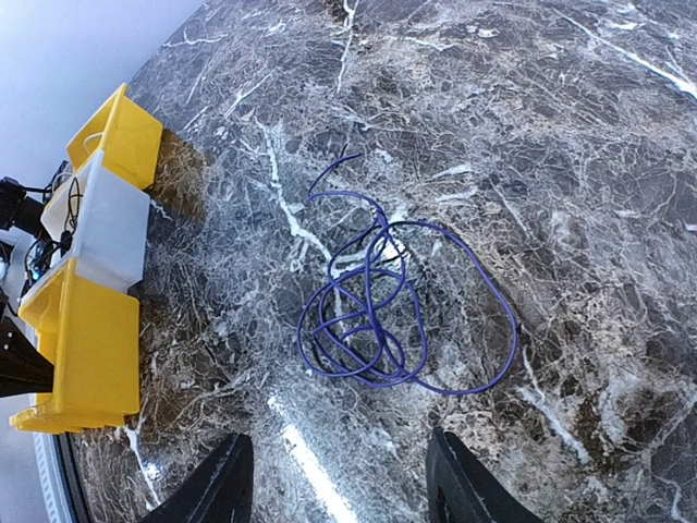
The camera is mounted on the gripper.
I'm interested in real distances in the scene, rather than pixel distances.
Could you work out the distance between the point at 157,498 and the point at 246,89?
37.7cm

Where along the depth axis is the point at 651,266, counting from the camera?
13.2cm

Roughly how much farther back than the point at 209,226 is the point at 246,89?
5.9cm

Can you estimate how far the point at 534,140 is from the point at 651,266?
9.5cm

